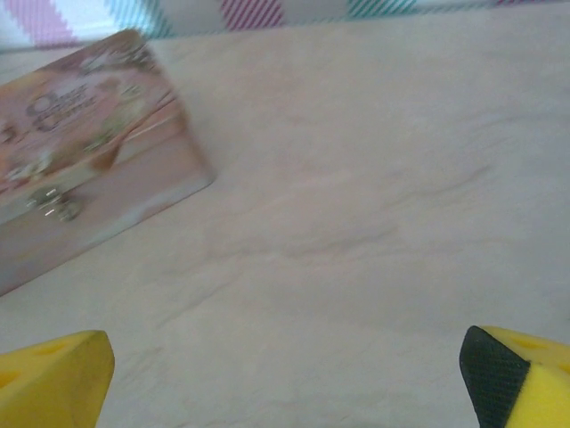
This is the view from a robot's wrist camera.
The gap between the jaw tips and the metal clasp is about 24.6 centimetres.
